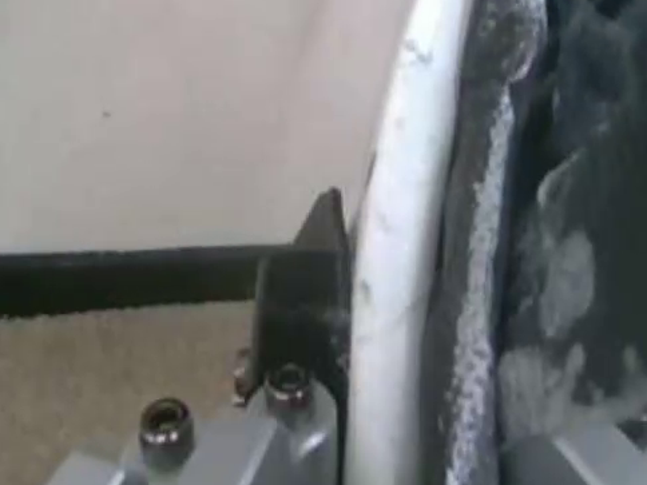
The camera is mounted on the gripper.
What distance separates the surface at (x=130, y=116) from the surface at (x=3, y=255)? (Unit: centimeters) Tell me briefly.
Answer:
Looks like 14.2 cm.
Give me the depth of the surface at (x=137, y=287). (Unit: centimeters) Tell me briefly.
Answer:
60.2 cm or so.
From where this photo was taken, how far away is the surface at (x=39, y=165)? (Unit: centimeters) Tell me briefly.
Answer:
It's roughly 49.7 cm from the lens.
Depth reading at the surface at (x=3, y=255)? (Unit: centimeters) Tell me briefly.
Answer:
That's 53.1 cm.
